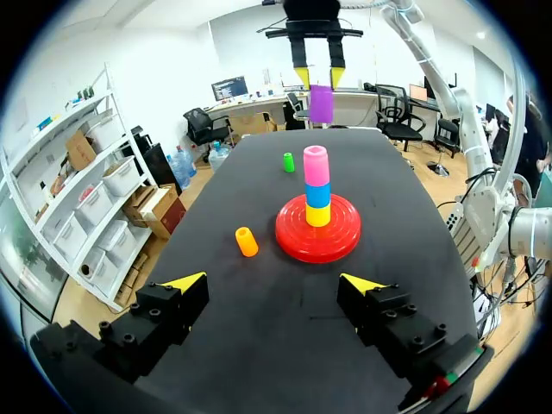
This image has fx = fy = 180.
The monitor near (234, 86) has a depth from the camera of 92.8 inches.
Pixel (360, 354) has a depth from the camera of 6.9 inches.
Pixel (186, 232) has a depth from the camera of 17.1 inches.
